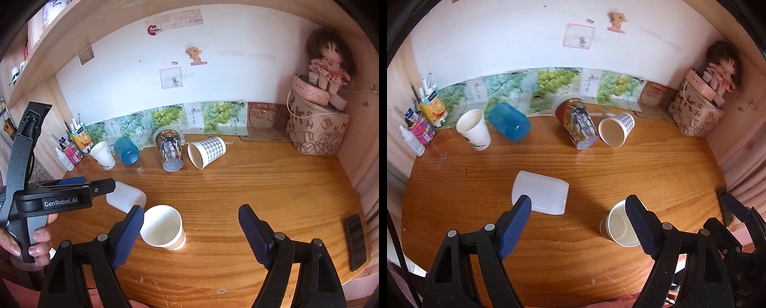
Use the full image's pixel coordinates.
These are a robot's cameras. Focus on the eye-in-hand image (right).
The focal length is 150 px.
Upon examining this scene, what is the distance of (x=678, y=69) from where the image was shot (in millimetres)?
345

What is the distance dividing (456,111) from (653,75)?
698mm

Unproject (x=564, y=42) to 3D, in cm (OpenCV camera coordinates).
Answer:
(-3.2, -30.0, 28.6)

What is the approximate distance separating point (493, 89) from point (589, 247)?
19.59 inches

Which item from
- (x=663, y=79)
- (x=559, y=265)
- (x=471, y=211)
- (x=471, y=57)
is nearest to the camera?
(x=559, y=265)

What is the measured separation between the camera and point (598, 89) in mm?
428

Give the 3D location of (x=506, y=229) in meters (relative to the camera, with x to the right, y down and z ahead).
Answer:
(-0.040, 0.041, 0.069)

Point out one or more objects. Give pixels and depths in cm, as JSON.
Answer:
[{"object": "striped paper cup", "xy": [616, 129], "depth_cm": 31.9}, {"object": "white paper cup", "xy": [474, 129], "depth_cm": 24.1}, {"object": "blue cup", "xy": [510, 122], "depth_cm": 29.4}, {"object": "white plastic cup", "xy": [541, 193], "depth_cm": 22.3}, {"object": "wooden desk", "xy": [659, 166], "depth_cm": 34.5}, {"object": "printed cup", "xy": [578, 125], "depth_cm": 29.8}]

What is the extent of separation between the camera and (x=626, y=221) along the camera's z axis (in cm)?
25.9

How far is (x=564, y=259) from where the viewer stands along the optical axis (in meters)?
0.215

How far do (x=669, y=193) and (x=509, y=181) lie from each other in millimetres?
377

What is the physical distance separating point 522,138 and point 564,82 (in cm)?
21.5

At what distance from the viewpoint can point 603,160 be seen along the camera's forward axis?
1.088 feet

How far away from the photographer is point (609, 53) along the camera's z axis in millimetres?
321

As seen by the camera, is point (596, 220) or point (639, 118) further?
point (639, 118)

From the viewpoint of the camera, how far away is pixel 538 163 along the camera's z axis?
1.013 feet

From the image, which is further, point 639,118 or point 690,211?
point 639,118

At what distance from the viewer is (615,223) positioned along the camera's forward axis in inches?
10.07
